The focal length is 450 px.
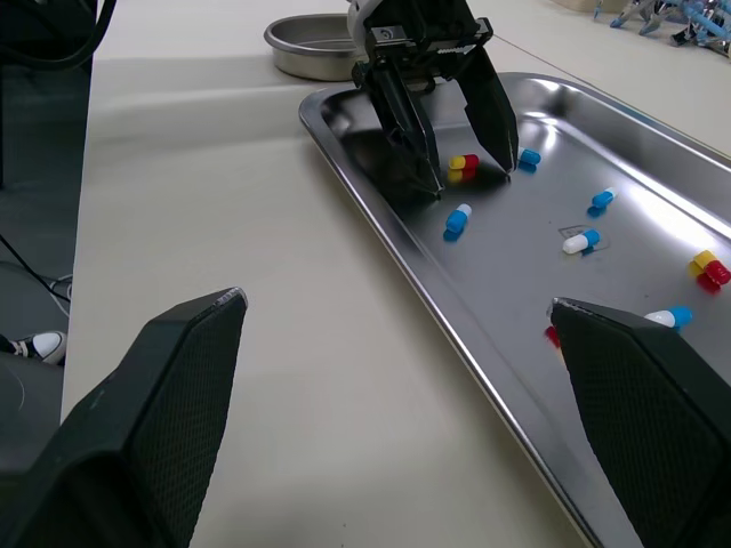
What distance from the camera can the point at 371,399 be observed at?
0.148 metres

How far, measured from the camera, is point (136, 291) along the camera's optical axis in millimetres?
180

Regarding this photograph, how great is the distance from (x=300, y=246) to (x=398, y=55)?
12.2 centimetres

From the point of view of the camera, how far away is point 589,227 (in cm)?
22.8

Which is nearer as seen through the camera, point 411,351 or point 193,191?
point 411,351

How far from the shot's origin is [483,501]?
0.126 m

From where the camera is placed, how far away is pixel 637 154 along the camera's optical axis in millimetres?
273

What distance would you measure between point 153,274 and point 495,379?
0.143m

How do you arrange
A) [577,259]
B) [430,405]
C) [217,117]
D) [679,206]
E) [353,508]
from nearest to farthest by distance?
[353,508]
[430,405]
[577,259]
[679,206]
[217,117]

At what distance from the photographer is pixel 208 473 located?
77mm

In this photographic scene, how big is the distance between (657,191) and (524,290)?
0.134 metres

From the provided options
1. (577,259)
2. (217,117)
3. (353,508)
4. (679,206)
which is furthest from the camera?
(217,117)

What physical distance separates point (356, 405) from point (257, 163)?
0.537ft

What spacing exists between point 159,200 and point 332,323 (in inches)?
4.78

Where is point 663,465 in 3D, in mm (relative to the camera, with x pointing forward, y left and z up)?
(65, -44, -28)

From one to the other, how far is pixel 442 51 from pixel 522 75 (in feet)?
0.334

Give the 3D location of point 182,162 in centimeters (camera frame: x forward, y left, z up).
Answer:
(25.3, 10.5, 6.5)

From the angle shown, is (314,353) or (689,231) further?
(689,231)

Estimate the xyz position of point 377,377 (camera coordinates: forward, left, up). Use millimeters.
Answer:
(154, -4, -35)

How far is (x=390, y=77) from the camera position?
0.784 feet

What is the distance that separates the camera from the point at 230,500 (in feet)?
0.398

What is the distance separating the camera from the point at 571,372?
0.096m

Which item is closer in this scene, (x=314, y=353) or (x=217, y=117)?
(x=314, y=353)
